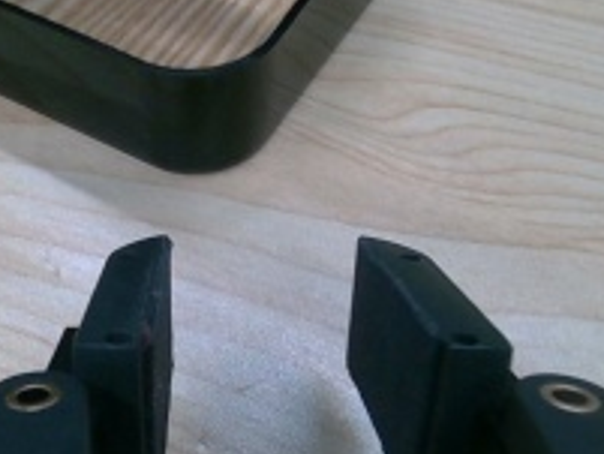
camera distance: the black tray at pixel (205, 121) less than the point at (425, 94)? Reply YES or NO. YES
